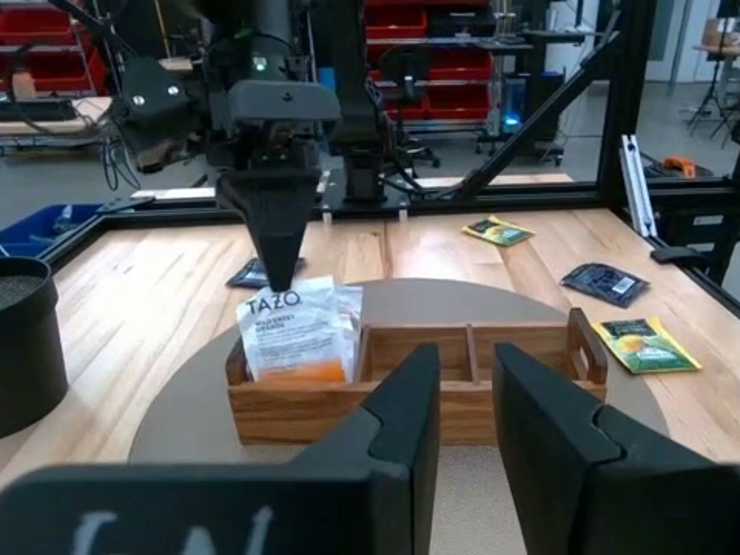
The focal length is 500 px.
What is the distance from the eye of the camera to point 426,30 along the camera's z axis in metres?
3.891

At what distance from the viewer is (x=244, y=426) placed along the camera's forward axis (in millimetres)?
339

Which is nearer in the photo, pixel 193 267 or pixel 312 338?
pixel 312 338

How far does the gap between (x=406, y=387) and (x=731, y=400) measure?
380 mm

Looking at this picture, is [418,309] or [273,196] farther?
[418,309]

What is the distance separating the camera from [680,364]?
1.245ft

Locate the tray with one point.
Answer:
(461,417)

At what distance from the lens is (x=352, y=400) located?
32.1 centimetres

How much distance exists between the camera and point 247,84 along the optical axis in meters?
0.249

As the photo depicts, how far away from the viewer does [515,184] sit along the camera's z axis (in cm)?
76.9

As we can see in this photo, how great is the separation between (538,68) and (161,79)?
12.722 feet

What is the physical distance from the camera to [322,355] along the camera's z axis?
1.085ft

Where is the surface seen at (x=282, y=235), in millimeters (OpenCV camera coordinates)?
(-53, -27, 320)

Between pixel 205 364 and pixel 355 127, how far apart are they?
364mm

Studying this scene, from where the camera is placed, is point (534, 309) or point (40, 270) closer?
point (40, 270)

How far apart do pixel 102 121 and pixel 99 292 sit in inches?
64.91

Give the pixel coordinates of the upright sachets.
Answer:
(287,296)

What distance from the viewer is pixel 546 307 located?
0.477m

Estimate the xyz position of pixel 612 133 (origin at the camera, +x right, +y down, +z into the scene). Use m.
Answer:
(0.338, -0.201, 0.662)
